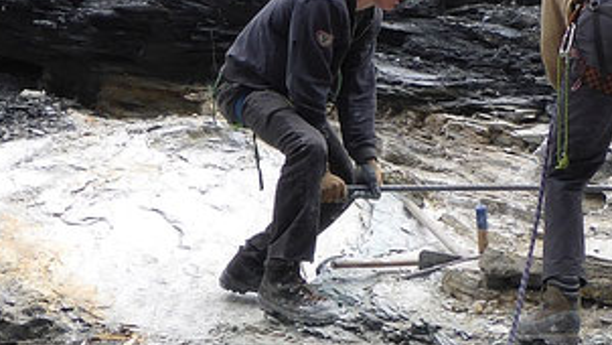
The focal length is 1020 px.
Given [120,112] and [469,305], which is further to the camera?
[120,112]

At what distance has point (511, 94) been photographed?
708 cm

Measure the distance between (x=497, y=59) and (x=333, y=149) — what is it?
7.27 feet

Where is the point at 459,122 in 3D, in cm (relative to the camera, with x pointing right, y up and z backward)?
(107, 35, -706)

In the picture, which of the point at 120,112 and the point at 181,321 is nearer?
the point at 181,321

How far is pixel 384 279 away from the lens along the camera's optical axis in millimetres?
5682

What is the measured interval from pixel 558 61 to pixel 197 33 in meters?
3.55

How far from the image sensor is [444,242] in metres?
5.91

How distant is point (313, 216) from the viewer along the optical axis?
202 inches

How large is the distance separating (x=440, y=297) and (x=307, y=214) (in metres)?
0.91

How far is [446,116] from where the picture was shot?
714cm

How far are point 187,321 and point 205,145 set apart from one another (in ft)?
6.28

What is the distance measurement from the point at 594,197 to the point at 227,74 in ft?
7.59

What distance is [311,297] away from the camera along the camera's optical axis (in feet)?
17.5

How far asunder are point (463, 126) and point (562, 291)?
2547mm

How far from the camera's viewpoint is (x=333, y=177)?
5.30m

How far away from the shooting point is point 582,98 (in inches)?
178

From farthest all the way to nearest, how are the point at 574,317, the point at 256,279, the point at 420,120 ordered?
the point at 420,120, the point at 256,279, the point at 574,317

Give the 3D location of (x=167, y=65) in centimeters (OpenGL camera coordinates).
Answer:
(-104, 81, -786)

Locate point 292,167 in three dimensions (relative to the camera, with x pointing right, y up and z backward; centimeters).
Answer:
(-6, 3, -508)

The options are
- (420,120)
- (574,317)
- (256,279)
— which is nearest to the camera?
(574,317)

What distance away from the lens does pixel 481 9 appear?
745cm
